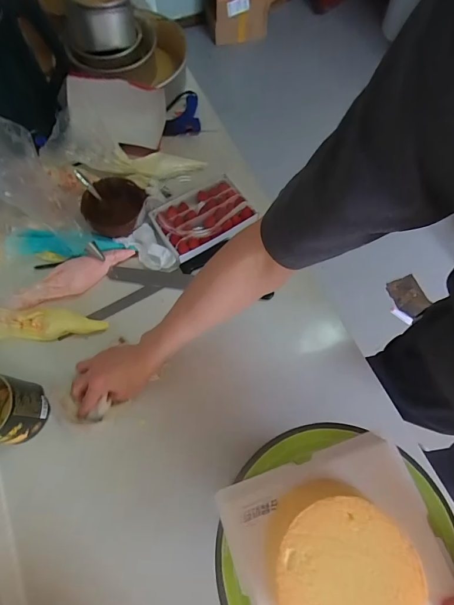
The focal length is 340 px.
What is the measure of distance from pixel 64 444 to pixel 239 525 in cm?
39.1

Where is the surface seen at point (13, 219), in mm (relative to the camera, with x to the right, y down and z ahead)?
(-410, -159, 652)

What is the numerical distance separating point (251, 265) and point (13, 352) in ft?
1.673

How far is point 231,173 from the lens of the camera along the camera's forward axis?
101.2 centimetres

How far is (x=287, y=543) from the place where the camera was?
13.12 inches

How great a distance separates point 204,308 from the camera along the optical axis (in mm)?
401

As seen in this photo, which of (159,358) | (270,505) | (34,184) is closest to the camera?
(270,505)

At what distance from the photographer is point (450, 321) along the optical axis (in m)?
0.430

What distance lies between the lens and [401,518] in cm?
41.4

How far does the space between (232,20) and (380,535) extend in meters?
2.744

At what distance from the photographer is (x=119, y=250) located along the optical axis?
65.9cm

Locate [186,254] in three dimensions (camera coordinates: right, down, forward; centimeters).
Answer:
(-7.9, -9.3, 65.5)

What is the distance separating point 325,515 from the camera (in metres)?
0.339

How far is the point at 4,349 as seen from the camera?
0.614 metres

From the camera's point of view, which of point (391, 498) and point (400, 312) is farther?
point (400, 312)

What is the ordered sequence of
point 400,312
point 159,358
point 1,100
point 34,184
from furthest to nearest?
point 400,312
point 1,100
point 34,184
point 159,358

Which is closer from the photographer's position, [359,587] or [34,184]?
[359,587]

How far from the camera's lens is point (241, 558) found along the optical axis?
0.384 meters

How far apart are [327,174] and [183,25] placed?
2648 mm

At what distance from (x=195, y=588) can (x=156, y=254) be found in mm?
582

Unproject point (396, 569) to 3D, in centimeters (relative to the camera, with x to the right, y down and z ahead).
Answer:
(16.3, 25.7, 32.6)

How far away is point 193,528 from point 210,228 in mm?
557
